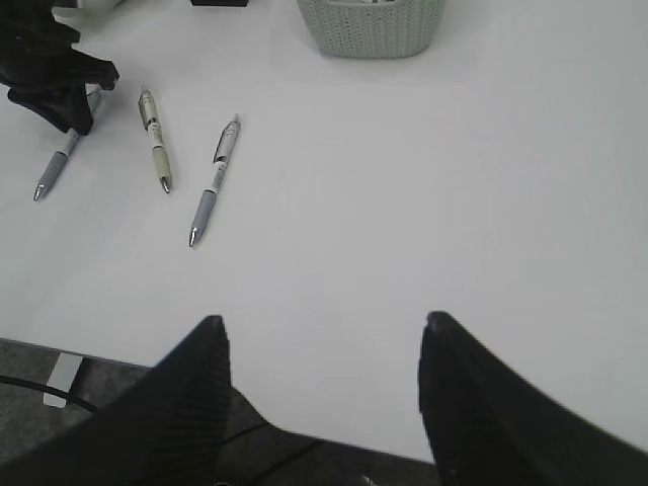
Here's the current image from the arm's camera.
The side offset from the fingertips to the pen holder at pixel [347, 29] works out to 3.4cm right.
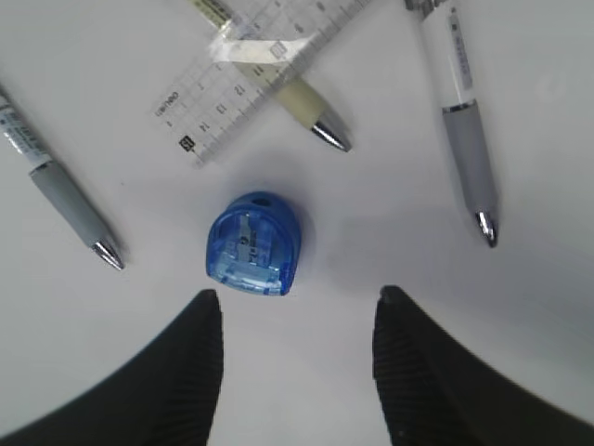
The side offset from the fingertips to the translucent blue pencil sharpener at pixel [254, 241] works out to 1.5cm left.
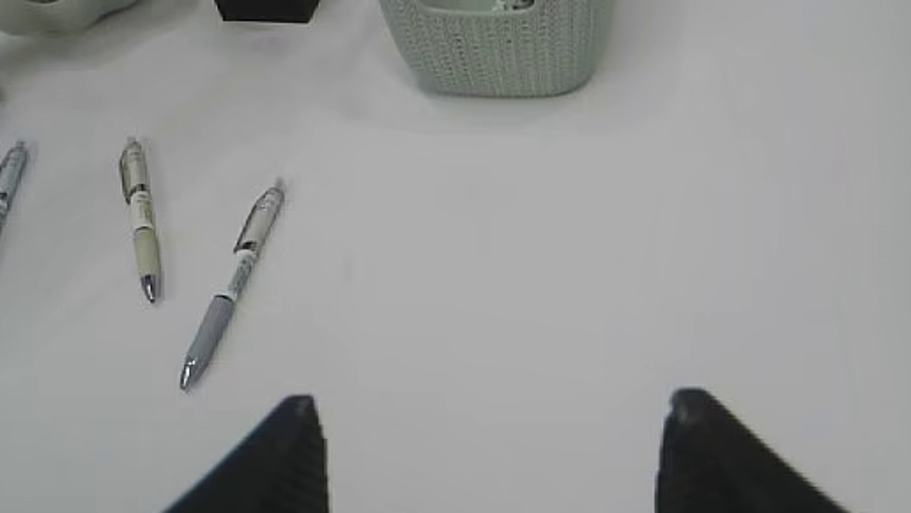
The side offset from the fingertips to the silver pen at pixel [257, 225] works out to 12.9cm left.
